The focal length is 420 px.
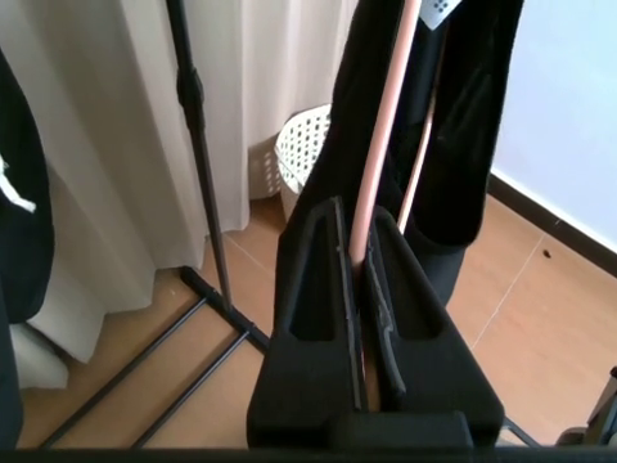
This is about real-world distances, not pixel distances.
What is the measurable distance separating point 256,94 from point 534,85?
2.824 ft

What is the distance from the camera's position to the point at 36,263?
569 millimetres

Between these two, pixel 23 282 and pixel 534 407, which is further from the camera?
pixel 534 407

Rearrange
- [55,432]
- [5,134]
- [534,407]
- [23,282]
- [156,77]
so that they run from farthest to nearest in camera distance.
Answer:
[534,407], [55,432], [156,77], [23,282], [5,134]

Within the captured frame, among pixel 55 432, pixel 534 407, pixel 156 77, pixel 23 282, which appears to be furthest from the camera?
pixel 534 407

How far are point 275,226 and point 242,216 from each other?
141 mm

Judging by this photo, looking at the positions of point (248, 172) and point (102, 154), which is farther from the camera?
point (248, 172)

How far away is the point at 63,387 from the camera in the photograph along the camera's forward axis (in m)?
1.057

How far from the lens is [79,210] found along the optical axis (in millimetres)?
767

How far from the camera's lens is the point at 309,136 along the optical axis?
4.522 ft

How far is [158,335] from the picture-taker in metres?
1.190

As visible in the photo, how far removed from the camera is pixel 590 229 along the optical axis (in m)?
1.429

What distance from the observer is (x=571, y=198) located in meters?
1.416

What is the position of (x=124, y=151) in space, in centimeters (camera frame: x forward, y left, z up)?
(83.0, 36.3, 15.8)

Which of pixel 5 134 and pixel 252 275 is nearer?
pixel 5 134

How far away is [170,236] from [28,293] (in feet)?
1.831

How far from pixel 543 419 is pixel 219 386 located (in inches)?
35.91

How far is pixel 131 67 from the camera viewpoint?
67.3 cm

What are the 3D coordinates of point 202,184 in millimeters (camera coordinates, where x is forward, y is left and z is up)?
(720, 181, 80)

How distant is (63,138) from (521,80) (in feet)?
4.161

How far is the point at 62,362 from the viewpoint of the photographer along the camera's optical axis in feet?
3.430

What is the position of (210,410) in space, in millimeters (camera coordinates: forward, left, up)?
(1098, 258, -470)

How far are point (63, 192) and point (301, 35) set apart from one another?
66.6 cm
